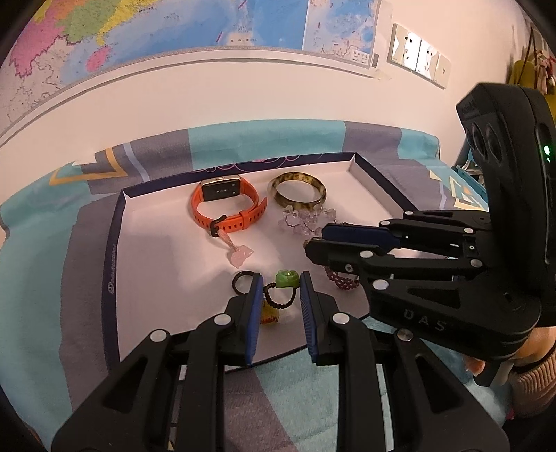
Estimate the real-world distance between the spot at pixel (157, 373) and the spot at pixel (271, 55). 32.7 cm
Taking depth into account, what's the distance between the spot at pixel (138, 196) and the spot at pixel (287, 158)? 17.3 cm
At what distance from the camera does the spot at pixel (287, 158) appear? 24.1 cm
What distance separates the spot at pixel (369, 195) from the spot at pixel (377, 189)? 1.3 cm
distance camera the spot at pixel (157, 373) 4.7 cm
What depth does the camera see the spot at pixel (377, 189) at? 25.2 cm
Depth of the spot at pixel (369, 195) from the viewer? 25.7 cm
